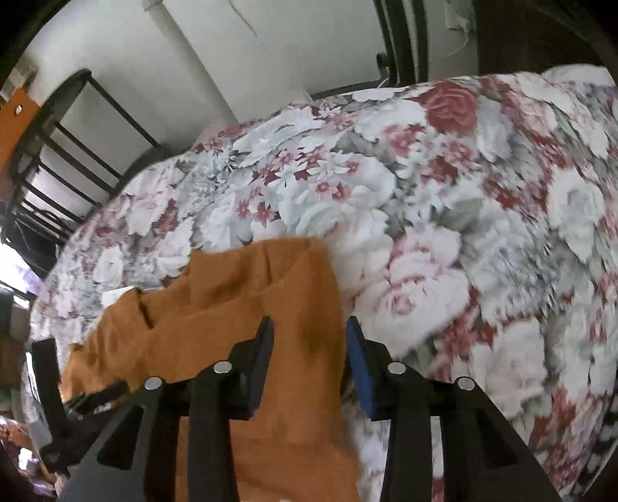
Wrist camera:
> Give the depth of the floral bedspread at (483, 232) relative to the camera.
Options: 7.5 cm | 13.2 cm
13.2 cm
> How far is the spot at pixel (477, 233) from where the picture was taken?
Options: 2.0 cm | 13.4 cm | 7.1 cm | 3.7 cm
13.4 cm
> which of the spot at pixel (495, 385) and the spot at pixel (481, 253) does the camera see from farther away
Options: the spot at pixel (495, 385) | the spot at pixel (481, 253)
the spot at pixel (481, 253)
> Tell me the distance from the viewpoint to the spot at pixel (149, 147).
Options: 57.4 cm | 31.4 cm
57.4 cm
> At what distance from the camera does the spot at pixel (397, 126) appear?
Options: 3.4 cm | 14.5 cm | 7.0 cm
14.5 cm
